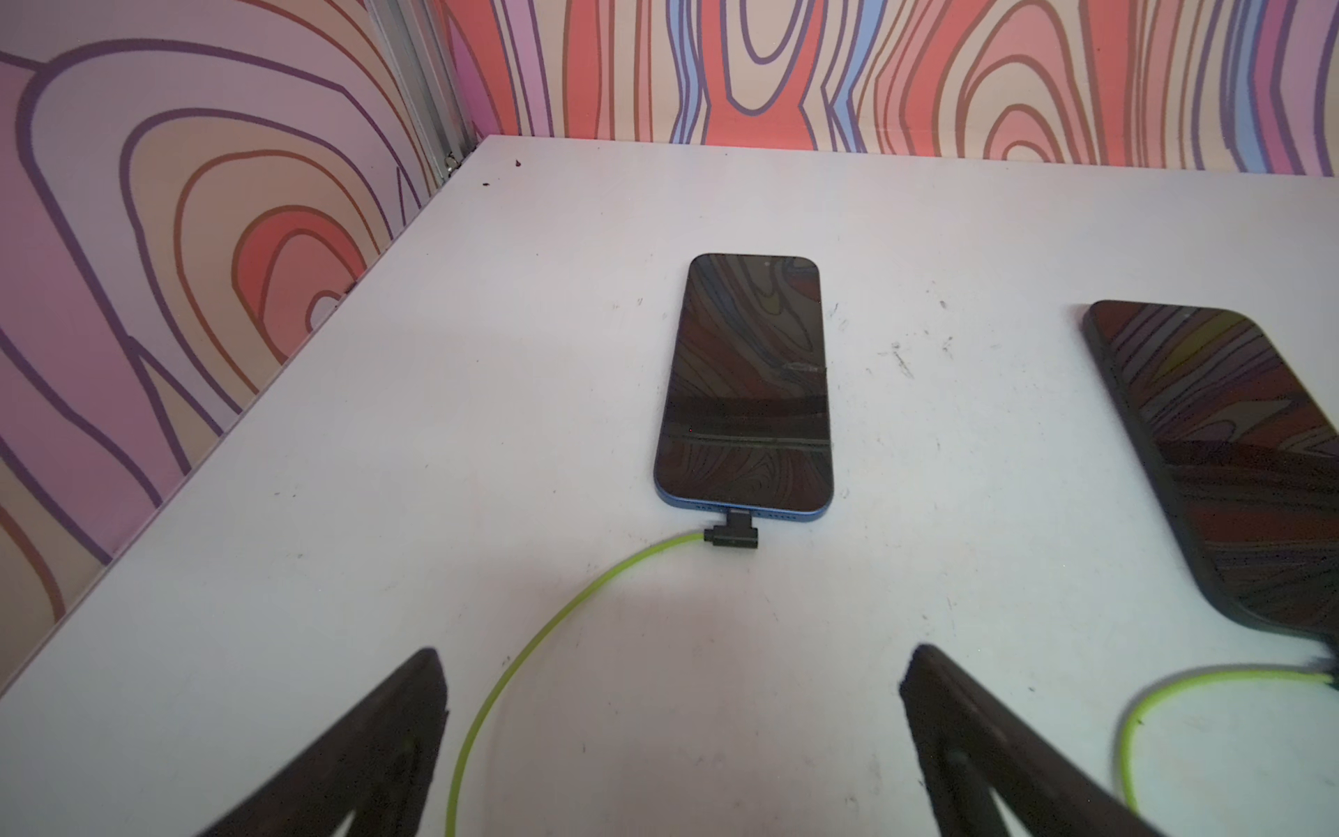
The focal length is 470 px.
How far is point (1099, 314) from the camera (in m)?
0.231
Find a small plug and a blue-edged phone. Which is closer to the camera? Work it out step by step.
Small plug: at (736, 533), depth ≈ 17.1 cm
Blue-edged phone: at (746, 428), depth ≈ 19.7 cm
Depths: 17.1 < 19.7
Closer: small plug
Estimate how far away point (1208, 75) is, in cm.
32.3
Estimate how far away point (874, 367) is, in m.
0.226
